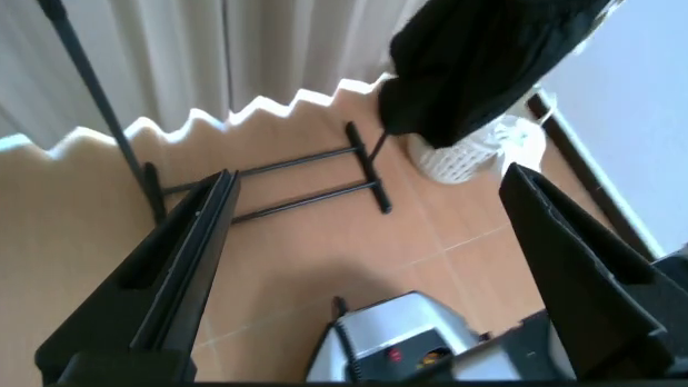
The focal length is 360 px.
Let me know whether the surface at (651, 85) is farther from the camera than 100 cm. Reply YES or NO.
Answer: YES
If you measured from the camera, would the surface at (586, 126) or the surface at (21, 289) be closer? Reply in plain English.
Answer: The surface at (21, 289) is closest.
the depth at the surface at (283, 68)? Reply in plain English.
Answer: Its depth is about 129.2 cm.
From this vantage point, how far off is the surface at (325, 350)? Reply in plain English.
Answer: Estimated at 85.6 cm.
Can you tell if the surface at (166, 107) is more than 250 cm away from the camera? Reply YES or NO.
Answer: NO
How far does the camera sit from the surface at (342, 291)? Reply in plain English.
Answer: Roughly 118.0 cm from the viewpoint.
